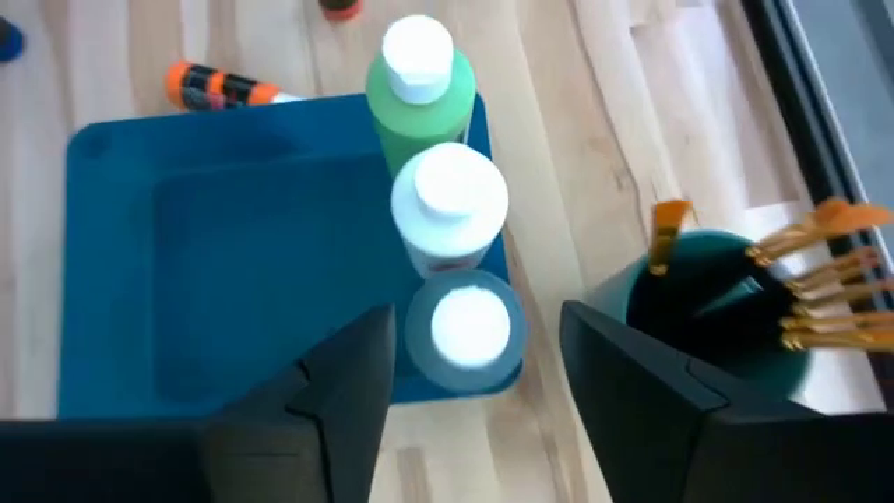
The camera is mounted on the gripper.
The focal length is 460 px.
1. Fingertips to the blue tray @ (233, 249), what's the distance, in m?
roughly 0.272 m
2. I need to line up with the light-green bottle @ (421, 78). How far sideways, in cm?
Just about 2.0 cm to the left.
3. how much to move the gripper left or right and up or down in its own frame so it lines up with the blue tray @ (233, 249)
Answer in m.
Shift 0.163 m to the left and 0.060 m down.
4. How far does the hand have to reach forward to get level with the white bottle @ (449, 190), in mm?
I'd say 66 mm.
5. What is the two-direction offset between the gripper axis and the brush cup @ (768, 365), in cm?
In the gripper frame, pointing the fingers straight at the brush cup @ (768, 365) calls for a shift of 13.8 cm to the right and 6.8 cm down.
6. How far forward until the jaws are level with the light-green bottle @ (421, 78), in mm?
I'd say 92 mm.
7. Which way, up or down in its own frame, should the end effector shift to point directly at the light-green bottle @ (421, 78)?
You'd move up.
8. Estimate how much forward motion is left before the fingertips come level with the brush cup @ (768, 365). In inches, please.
3.1 in.
